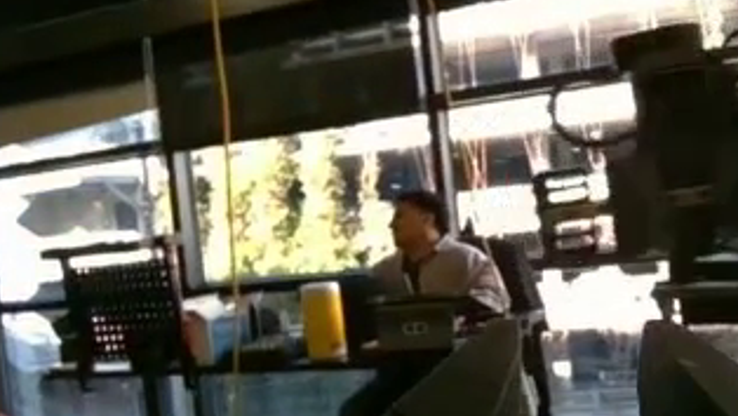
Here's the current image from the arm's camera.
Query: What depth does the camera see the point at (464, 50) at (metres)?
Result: 3.431 metres.
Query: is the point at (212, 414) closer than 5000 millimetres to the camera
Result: Yes.
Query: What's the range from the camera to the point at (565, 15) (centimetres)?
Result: 320.9 centimetres.
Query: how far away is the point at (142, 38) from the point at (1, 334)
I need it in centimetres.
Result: 197.6 centimetres.
